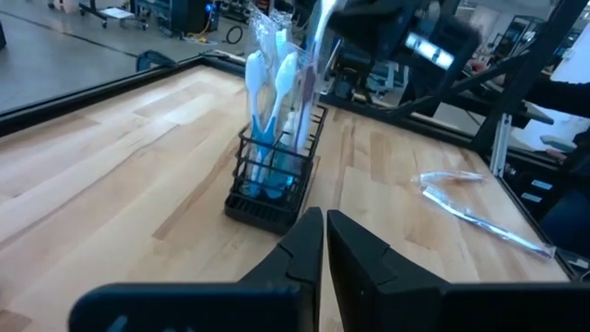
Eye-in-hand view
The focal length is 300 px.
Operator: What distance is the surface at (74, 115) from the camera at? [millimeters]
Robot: 402 mm.
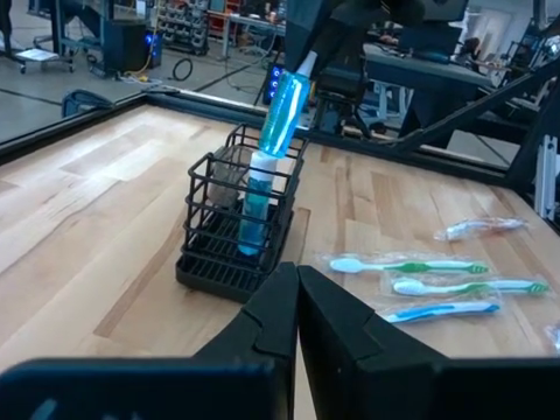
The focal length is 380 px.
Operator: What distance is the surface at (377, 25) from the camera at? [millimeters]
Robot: 331 mm.
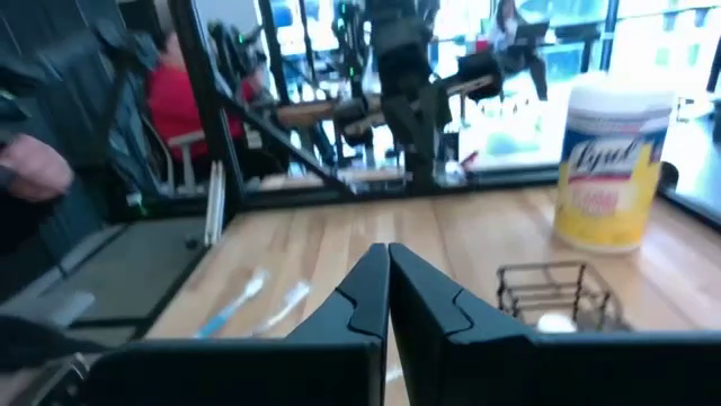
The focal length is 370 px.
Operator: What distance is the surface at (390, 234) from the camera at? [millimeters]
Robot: 580 mm.
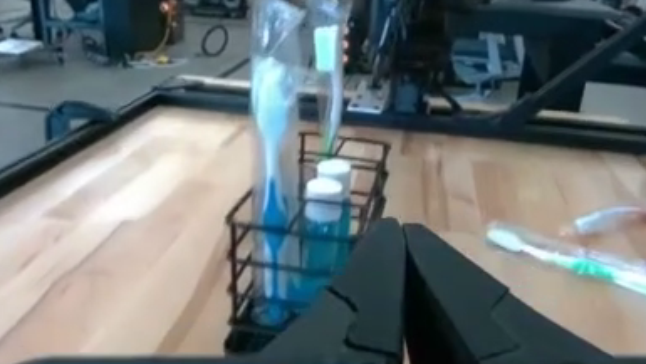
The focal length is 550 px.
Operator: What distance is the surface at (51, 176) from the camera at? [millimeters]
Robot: 543 mm.
